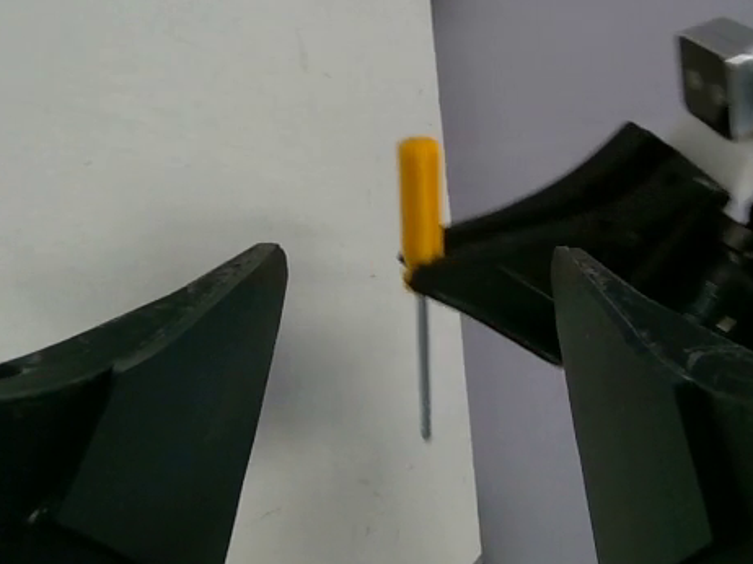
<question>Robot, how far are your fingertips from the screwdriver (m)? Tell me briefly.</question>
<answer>Something like 0.089 m.</answer>
